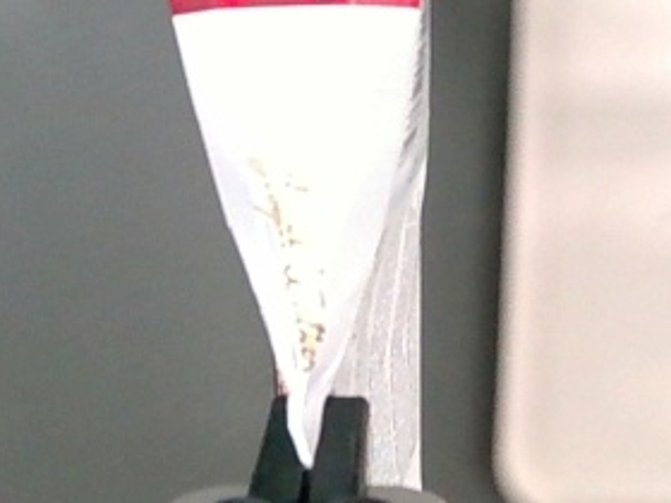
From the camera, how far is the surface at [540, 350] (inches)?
15.7
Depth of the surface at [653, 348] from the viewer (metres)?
0.400
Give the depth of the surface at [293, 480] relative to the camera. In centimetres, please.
13.4
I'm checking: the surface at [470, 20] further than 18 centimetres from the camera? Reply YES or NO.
YES
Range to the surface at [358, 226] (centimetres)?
14.6
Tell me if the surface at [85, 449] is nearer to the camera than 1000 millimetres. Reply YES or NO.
YES
